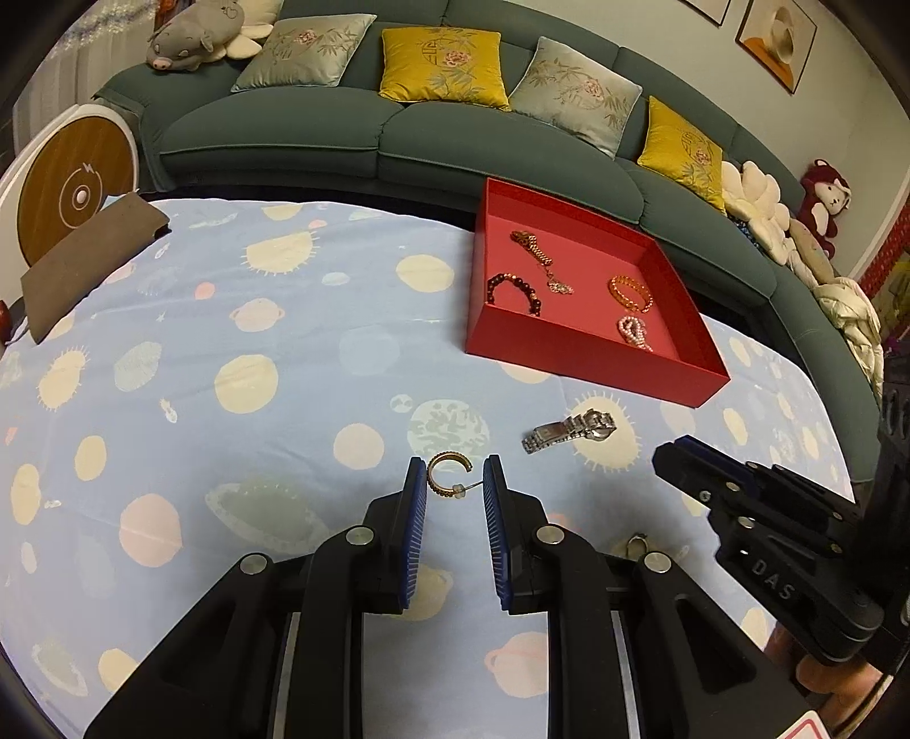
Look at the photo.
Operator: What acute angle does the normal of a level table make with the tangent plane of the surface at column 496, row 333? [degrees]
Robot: 1
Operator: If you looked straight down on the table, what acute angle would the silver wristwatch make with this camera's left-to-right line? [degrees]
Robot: 13
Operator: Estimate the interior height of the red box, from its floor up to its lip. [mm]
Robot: 47
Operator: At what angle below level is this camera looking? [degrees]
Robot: 51
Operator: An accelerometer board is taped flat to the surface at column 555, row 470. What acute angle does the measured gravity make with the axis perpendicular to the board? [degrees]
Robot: 0
